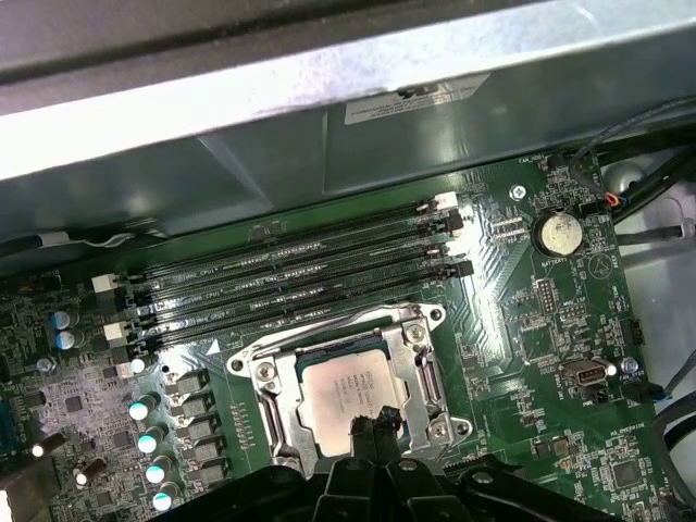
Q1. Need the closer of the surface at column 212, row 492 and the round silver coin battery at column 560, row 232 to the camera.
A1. surface at column 212, row 492

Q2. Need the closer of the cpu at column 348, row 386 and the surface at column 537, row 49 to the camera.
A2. surface at column 537, row 49

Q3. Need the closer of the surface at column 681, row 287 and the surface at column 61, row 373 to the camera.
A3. surface at column 61, row 373

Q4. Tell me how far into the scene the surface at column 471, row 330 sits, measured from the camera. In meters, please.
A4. 0.205

